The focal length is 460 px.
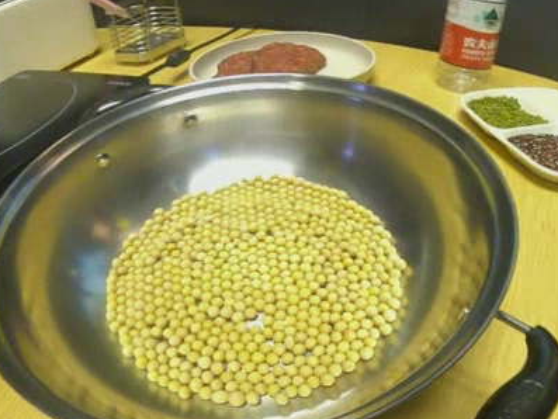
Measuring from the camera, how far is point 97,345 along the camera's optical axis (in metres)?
0.206

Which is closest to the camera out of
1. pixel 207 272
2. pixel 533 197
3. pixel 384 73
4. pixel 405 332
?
pixel 405 332

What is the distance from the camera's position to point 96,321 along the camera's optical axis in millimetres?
219

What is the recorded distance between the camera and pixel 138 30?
574 mm

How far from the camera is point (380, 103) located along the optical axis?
0.870 ft

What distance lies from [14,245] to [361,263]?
190 millimetres

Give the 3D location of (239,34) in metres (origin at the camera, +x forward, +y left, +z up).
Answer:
(0.678, 0.071, 0.319)

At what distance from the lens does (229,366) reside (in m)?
0.199

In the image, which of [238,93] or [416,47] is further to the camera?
[416,47]

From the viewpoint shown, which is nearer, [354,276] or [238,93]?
[354,276]

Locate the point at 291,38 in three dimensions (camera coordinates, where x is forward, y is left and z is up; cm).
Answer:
(56.2, -1.0, 25.8)

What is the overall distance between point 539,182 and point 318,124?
0.188 metres

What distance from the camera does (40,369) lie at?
0.526 ft

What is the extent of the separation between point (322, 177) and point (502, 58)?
41.6 cm

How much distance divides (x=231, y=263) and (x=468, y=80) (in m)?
0.363

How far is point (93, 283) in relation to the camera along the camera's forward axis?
0.784ft

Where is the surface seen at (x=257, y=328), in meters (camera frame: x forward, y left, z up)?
(0.214, 0.011, -0.065)

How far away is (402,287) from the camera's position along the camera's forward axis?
22.0 cm

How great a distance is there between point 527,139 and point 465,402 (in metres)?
0.278

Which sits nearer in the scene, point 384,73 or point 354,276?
point 354,276

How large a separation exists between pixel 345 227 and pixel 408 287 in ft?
0.193

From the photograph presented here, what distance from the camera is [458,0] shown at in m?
0.399

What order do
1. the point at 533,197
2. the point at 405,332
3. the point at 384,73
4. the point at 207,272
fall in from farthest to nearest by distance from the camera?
the point at 384,73 > the point at 533,197 > the point at 207,272 > the point at 405,332
